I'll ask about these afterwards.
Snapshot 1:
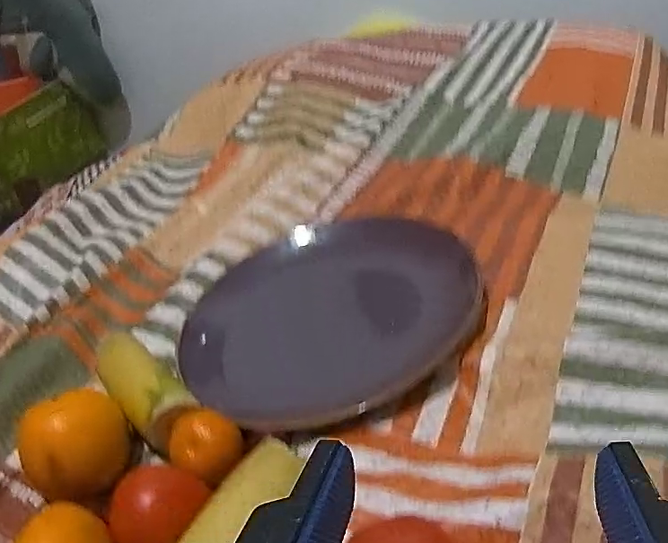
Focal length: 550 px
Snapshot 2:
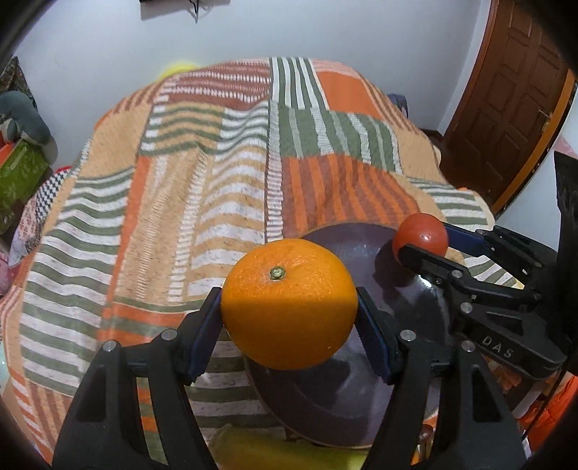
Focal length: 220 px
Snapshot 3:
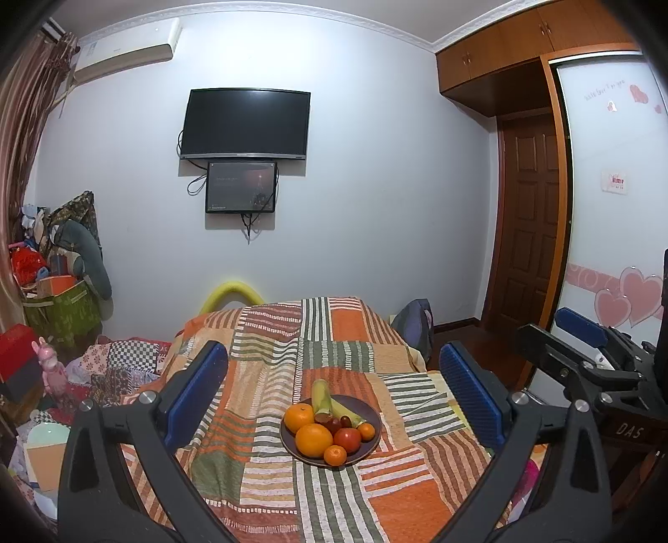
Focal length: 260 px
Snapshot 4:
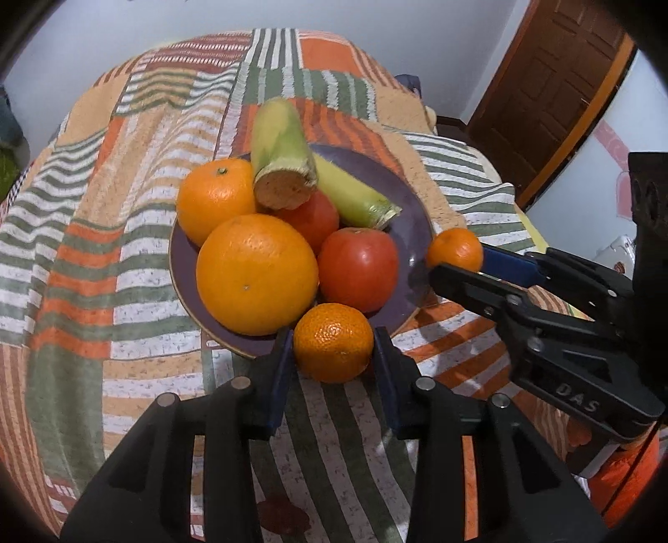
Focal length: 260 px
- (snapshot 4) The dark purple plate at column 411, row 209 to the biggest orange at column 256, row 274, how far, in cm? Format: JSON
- {"result_cm": 13.7}
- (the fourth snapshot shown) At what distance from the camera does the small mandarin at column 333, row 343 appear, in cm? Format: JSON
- {"result_cm": 10.2}
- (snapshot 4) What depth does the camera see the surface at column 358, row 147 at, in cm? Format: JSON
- {"result_cm": 25.4}
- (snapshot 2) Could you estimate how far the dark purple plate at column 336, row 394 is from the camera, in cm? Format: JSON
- {"result_cm": 13.2}
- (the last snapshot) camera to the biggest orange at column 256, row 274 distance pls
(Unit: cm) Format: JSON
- {"result_cm": 11.1}
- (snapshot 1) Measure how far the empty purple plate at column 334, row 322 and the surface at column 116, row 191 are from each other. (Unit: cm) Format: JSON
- {"result_cm": 34.7}
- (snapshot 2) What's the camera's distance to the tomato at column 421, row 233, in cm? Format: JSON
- {"result_cm": 13.9}
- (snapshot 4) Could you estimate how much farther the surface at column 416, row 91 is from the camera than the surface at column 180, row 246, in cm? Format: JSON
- {"result_cm": 93.5}
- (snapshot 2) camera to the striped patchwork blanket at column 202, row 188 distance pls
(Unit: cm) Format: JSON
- {"result_cm": 23.5}
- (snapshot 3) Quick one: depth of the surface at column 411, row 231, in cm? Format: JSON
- {"result_cm": 175.9}
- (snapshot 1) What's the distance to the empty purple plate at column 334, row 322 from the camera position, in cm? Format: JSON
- {"result_cm": 34.2}
